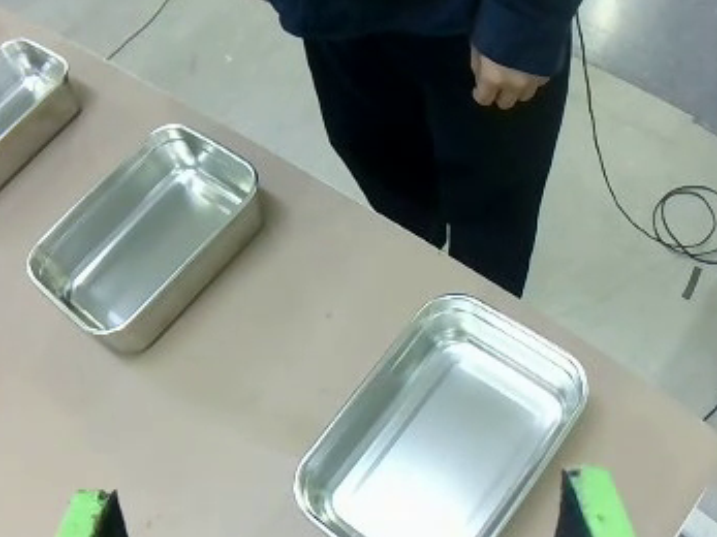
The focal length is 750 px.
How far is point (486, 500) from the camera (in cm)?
48.3
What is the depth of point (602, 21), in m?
1.791
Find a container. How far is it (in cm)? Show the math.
Pixel: (434, 451)
Edges: (364, 381), (521, 499)
Size in pixels = sqrt((521 - 364)^2 + (499 - 381)^2) = 196 px
Real size: about 12.9 cm
Depth = focal length * real size / size in pixels = 750 * 12.9 / 196 = 49.4 cm
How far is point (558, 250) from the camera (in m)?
1.536
